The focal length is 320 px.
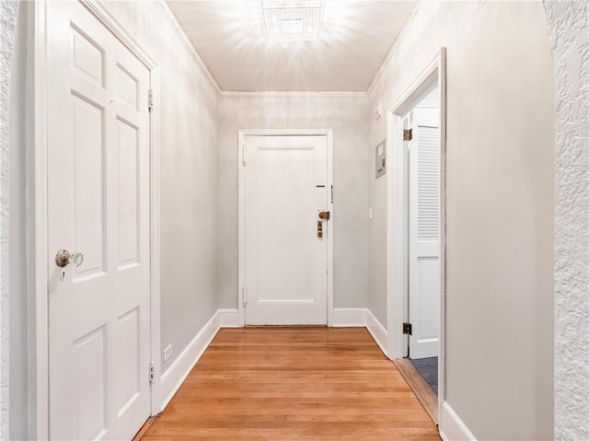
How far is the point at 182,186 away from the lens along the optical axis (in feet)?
7.45

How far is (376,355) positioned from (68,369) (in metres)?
2.17

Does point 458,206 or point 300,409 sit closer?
point 458,206

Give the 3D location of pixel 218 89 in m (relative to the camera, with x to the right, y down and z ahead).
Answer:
(-0.78, -1.34, 3.26)

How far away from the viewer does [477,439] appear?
54.2 inches

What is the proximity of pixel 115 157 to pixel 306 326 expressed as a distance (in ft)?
8.25

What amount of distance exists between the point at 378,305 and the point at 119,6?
109 inches

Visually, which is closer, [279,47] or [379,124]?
[279,47]

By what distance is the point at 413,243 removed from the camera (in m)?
2.58

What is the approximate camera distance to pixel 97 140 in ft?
4.36

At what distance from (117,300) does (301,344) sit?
5.95 ft

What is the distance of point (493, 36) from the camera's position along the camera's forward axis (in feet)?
4.10

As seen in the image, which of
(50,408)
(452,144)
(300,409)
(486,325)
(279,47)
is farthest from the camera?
(279,47)

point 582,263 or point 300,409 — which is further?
point 300,409

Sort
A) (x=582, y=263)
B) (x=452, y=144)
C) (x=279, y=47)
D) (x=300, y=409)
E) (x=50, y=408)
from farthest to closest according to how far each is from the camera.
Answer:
(x=279, y=47)
(x=300, y=409)
(x=452, y=144)
(x=50, y=408)
(x=582, y=263)

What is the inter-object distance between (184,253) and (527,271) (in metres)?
1.99

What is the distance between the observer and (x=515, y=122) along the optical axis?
44.7 inches

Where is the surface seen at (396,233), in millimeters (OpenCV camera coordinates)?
(812, 103, 2543)

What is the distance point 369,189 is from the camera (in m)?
3.31

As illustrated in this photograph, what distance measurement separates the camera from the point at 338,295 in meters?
3.35

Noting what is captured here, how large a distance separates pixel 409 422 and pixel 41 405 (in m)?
1.70

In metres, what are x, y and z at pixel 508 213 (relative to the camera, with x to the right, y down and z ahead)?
(0.79, -0.03, 1.18)

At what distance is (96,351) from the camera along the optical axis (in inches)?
52.1
